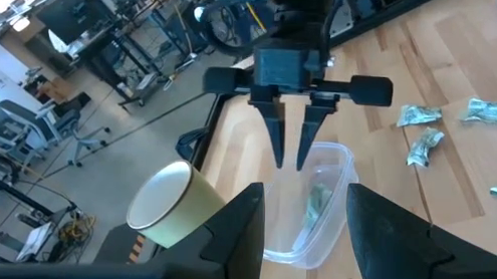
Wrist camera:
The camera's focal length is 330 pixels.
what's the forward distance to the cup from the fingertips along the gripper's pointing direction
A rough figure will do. around 20 centimetres
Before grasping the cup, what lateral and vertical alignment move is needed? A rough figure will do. 11 centimetres left and 12 centimetres down
